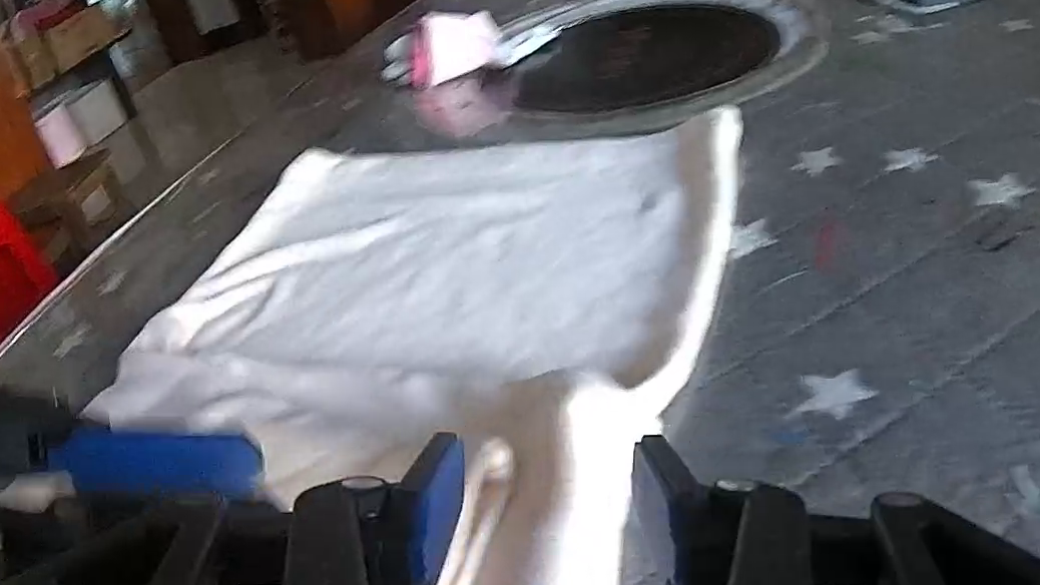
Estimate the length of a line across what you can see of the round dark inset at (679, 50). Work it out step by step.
Real size ~ 20.2 cm
Edge pixels: (513, 78), (779, 34)
Size in pixels = sqrt((779 - 513)**2 + (78 - 34)**2) = 270 px
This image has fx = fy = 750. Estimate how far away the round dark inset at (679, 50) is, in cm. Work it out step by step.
Depth = focal length * real size / size in pixels = 750 * 20.2 / 270 = 56.1 cm
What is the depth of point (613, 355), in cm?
26.6
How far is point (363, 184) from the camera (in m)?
0.44
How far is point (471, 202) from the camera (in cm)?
38.5
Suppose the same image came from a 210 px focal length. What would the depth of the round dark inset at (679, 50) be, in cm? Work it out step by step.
Depth = focal length * real size / size in pixels = 210 * 20.2 / 270 = 15.7 cm
